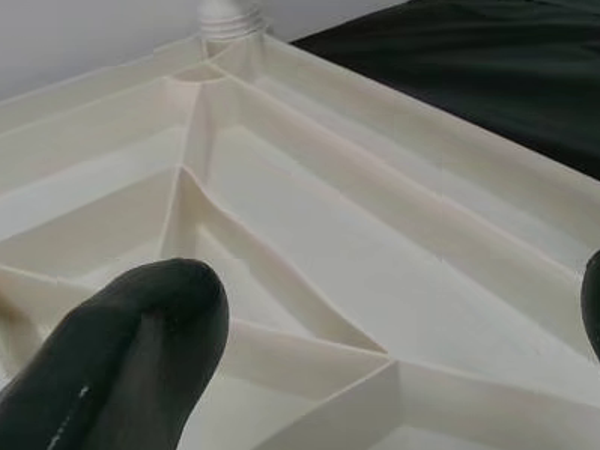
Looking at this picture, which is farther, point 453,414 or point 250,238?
point 250,238

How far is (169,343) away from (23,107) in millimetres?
325

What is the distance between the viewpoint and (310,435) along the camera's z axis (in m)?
0.18

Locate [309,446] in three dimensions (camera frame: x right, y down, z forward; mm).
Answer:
(3, 66, 183)

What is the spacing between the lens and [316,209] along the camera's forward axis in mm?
299

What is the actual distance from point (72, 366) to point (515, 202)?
0.23 m

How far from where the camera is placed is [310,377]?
0.21 metres

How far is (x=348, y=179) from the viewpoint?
307mm

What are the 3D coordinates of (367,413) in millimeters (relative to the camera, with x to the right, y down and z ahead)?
(22, 60, 194)

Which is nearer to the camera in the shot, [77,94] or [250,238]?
[250,238]

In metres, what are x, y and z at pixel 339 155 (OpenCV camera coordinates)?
(0.020, -0.035, 0.315)

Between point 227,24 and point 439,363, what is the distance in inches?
11.43

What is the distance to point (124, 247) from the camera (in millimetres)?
279

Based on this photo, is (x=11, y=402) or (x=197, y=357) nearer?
(x=11, y=402)

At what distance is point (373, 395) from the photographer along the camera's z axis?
195 mm

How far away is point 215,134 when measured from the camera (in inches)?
14.40

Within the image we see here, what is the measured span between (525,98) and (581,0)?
0.19 m

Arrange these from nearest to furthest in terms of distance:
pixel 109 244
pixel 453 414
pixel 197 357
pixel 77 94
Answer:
pixel 197 357
pixel 453 414
pixel 109 244
pixel 77 94

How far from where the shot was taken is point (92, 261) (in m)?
0.27

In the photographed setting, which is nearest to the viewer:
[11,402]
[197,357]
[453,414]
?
[11,402]

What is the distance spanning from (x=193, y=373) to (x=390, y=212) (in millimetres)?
202

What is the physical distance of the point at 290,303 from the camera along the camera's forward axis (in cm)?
24.8

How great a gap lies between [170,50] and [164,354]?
1.186ft
